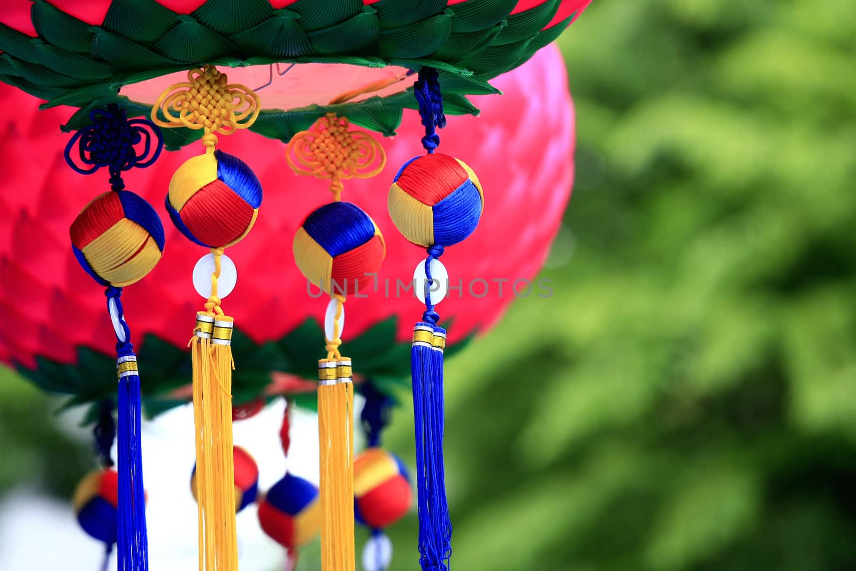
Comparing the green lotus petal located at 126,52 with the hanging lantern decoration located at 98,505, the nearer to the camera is the green lotus petal.
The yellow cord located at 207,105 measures 51 mm across.
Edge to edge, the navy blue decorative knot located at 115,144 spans 50 mm.
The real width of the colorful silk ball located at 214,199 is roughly 45 mm.
